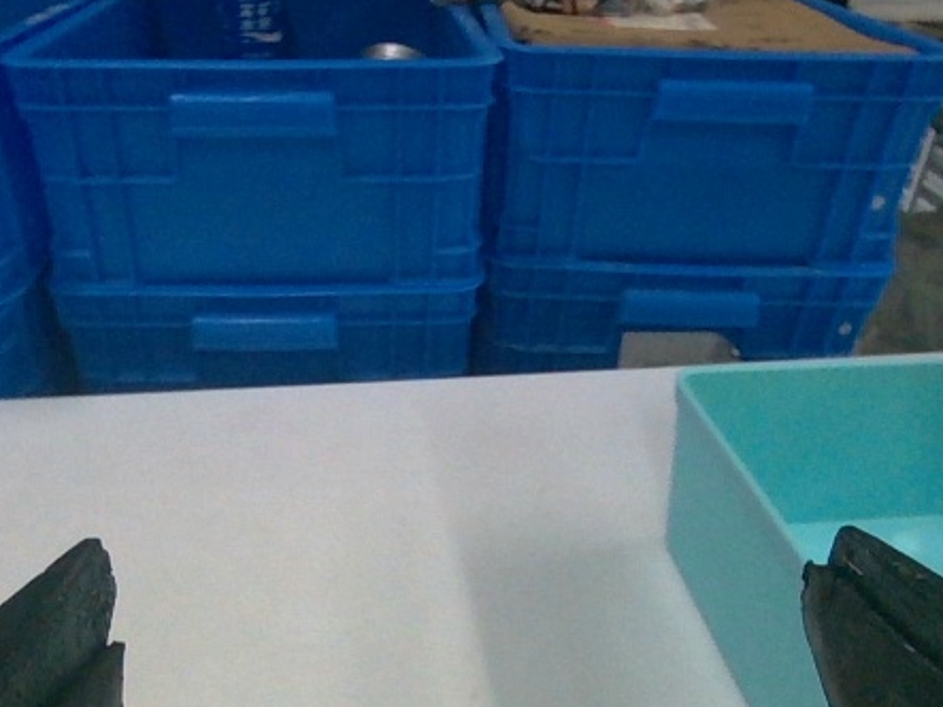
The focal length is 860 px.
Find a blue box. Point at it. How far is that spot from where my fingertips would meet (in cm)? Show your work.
Where the fingertips would meet: pixel (471, 552), depth: about 10.0 cm
Blue box: pixel (326, 165), depth: about 57.1 cm
Ahead = object depth - fingertip depth = 57.1 - 10.0 = 47.1 cm
Right of the fingertips: about -5.5 cm
Down from the fingertips: about -15.0 cm
Distance = sqrt(ahead^2 + right^2 + down^2) = sqrt(47.1^2 + (-5.5)^2 + (-15.0)^2) = 49.7 cm
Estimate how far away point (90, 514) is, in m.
0.49
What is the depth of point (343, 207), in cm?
58.9
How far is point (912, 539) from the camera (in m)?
0.46
